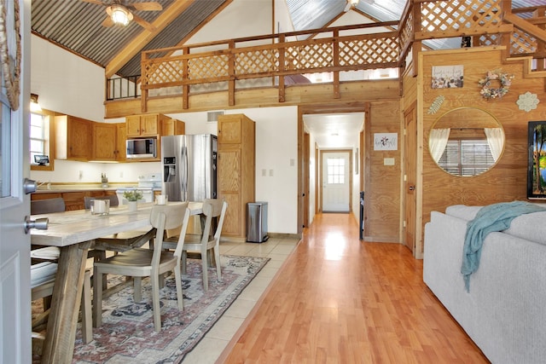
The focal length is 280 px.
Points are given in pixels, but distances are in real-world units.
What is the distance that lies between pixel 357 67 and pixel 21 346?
4.86 m

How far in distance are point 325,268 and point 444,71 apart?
8.93 feet

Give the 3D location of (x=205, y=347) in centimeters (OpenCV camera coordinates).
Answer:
(-40, 98, 164)

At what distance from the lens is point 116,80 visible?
6445 millimetres

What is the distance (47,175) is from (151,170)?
163cm

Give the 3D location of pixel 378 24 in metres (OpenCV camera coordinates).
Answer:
(1.73, -2.60, 4.57)

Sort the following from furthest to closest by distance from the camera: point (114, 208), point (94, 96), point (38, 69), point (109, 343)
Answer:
point (94, 96), point (38, 69), point (114, 208), point (109, 343)

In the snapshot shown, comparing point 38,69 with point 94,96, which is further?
point 94,96

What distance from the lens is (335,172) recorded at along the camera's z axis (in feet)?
31.8

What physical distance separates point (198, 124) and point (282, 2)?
11.0 feet

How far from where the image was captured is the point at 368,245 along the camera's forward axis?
4.21m

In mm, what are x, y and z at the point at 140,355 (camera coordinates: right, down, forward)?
(-732, 960, 1531)

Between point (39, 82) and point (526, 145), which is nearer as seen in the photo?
point (526, 145)

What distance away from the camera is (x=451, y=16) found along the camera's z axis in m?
3.38

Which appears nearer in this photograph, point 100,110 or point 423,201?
point 423,201

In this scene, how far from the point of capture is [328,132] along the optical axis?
287 inches

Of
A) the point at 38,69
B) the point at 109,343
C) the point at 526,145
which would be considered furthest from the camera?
the point at 38,69

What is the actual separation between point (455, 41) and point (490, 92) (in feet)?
15.3

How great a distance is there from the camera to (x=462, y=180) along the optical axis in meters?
3.30

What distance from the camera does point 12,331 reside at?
2.44 feet

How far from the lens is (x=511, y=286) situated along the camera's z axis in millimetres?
1290

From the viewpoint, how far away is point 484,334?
1.53 meters

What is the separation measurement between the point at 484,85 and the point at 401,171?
1.56m
